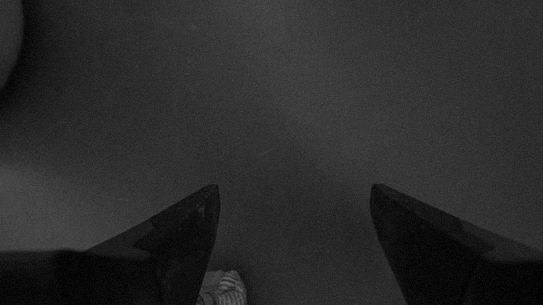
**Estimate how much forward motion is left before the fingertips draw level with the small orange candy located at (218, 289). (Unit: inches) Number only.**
0.2

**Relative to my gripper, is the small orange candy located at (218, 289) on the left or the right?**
left

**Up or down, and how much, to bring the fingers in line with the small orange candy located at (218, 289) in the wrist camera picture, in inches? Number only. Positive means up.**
-2.1

